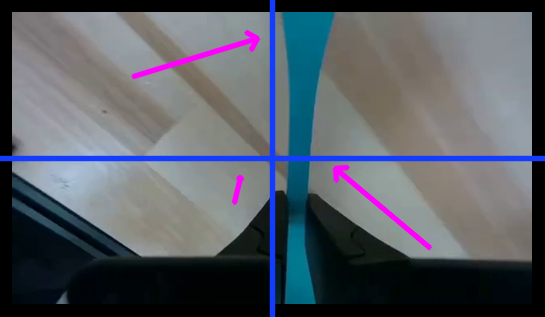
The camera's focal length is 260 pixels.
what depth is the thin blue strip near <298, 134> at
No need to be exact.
approximately 0.09 metres
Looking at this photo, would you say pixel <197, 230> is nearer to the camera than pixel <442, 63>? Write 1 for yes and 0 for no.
0
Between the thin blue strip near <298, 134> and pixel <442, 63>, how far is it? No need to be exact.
approximately 0.06 metres
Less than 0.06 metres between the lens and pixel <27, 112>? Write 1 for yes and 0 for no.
0
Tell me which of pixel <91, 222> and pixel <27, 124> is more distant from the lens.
pixel <91, 222>
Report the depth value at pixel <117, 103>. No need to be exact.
approximately 0.11 metres
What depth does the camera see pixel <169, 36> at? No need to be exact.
approximately 0.10 metres
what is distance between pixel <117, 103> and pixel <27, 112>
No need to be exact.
approximately 0.04 metres
